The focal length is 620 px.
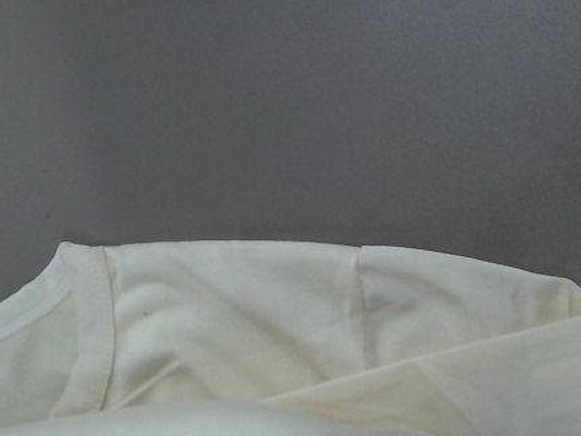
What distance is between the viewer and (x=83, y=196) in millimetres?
285

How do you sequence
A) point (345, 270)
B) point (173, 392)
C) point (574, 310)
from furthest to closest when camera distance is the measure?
point (173, 392) > point (345, 270) > point (574, 310)

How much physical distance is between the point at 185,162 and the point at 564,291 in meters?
0.160

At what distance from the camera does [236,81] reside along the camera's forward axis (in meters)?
0.264

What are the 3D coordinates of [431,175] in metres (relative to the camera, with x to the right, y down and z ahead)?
(0.055, -0.017, 0.237)

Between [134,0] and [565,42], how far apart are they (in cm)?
18.6

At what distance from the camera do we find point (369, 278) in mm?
239

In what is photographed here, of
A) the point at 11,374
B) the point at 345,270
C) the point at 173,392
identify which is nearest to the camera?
the point at 345,270

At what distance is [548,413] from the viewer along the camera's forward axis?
213 mm

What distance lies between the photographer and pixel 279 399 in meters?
0.246

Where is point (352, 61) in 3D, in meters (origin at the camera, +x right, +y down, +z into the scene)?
(0.025, -0.064, 0.249)

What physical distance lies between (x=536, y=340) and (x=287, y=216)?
10.5cm

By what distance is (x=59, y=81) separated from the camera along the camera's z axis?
0.292m

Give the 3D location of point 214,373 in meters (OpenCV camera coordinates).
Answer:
(-0.031, 0.063, 0.259)

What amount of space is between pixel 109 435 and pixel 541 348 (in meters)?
0.150

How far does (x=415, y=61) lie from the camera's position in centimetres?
24.1

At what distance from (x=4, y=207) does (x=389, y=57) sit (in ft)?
0.624

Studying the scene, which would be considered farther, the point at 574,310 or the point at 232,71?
the point at 232,71

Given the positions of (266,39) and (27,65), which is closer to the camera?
(266,39)

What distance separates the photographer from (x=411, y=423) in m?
0.229

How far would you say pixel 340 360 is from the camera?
0.241 m

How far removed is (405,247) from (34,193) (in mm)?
173
